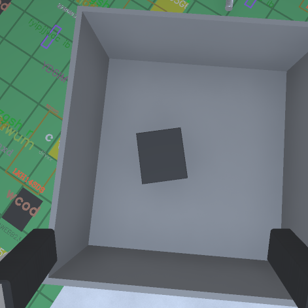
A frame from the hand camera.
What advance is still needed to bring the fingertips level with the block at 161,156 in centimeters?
9.5
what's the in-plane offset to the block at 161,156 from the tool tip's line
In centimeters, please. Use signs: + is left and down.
(+0.2, -1.9)
